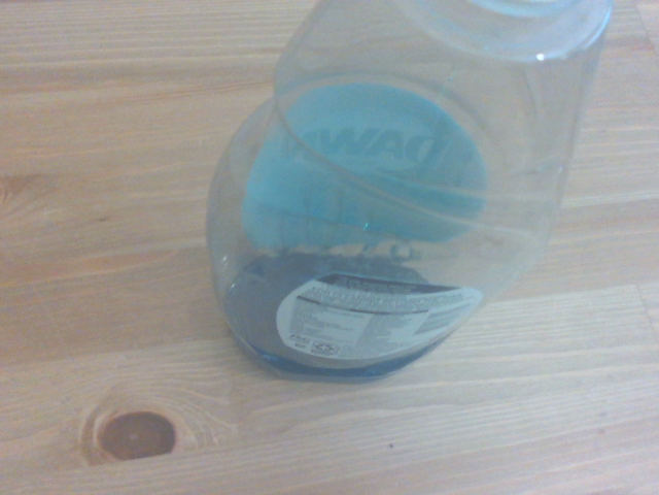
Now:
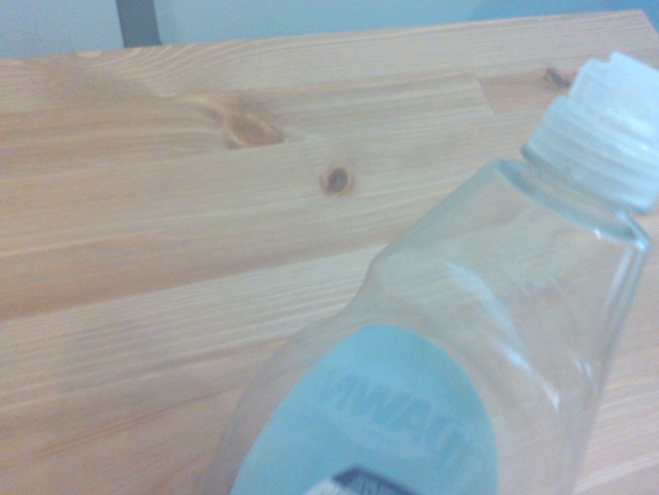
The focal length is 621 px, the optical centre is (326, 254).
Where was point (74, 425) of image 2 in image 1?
[194, 79]
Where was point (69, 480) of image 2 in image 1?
[189, 115]
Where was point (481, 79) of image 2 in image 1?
out of view
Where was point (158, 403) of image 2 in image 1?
[262, 74]
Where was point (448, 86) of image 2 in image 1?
out of view
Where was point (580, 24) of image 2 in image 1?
out of view
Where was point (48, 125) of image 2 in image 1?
out of view
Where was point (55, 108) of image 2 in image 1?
out of view
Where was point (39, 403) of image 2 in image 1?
[167, 59]
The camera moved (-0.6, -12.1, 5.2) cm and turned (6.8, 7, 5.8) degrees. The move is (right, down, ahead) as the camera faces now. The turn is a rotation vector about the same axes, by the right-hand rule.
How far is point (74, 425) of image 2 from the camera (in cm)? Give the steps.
Match in image 1: (194, 79)
Lens distortion: small
Corrected for the turn = (194, 79) rotated by (-6.8, -7, -5.8) degrees = (103, 170)
Shift in y = 170 − 425 = -255 px
Pixels from centre = 170 − 254 = -84 px
Depth = (focal length × move down − pixels from centre × move ahead) / shift = (621 × (-12.1) − (-84) × 5.2) / (-255) = (-7514.1 − (-436.8)) / (-255) = -7077.3 / (-255) = 27.8 cm
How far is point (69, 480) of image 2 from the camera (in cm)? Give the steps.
Match in image 1: (189, 115)
Lens distortion: small
Corrected for the turn = (189, 115) rotated by (-6.8, -7, -5.8) degrees = (100, 206)
Shift in y = 206 − 480 = -274 px
Pixels from centre = 206 − 254 = -48 px
Depth = (focal length × move down − pixels from centre × move ahead) / shift = (621 × (-12.1) − (-48) × 5.2) / (-274) = (-7514.1 − (-249.6)) / (-274) = -7264.5 / (-274) = 26.5 cm
